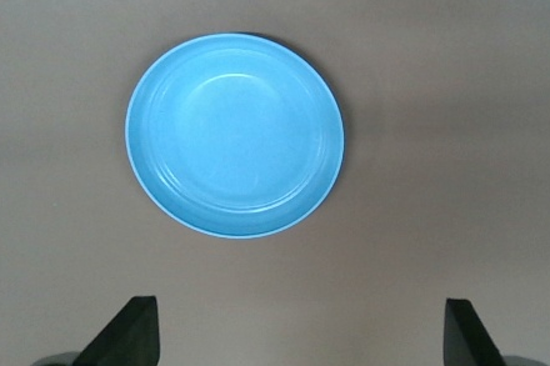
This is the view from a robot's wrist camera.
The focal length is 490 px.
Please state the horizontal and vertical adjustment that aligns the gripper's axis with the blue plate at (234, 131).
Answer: The gripper should go 0.083 metres left and 0.046 metres up.
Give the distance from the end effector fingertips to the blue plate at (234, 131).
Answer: Looks like 0.320 metres.
